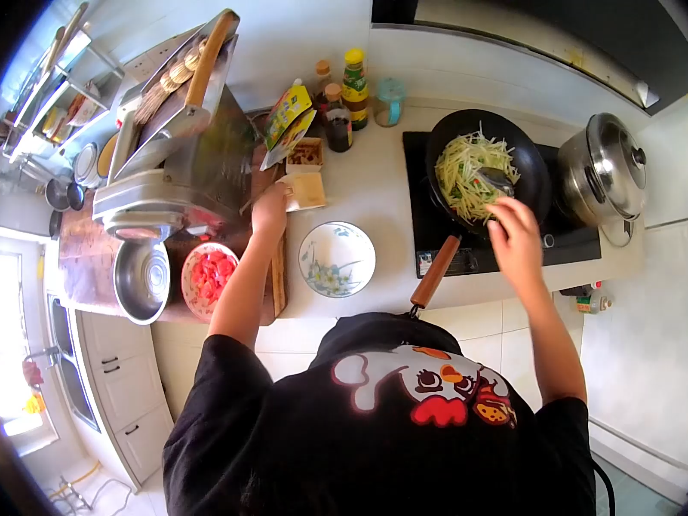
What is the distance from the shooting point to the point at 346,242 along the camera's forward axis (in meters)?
0.65

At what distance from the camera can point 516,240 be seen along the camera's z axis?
0.31 m

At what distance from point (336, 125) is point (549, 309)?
55.9 cm

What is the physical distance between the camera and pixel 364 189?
0.67 m

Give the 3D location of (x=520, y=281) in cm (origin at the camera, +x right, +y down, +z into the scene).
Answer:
(24.3, 3.3, 30.6)

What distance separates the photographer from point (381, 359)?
0.24 m

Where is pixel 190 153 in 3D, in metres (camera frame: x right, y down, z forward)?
(-0.256, -0.168, 0.356)

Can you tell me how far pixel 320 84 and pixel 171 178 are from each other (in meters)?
0.39

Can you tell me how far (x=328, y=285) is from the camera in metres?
0.63

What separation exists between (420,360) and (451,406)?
0.198 ft

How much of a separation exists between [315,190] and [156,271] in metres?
0.52

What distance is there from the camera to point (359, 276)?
63.2 cm

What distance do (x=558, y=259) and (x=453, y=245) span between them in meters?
0.59

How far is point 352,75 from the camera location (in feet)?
1.53

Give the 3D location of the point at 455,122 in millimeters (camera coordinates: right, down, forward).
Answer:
(271, -340, 553)

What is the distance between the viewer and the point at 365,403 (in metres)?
0.20

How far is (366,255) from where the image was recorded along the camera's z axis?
0.62 meters
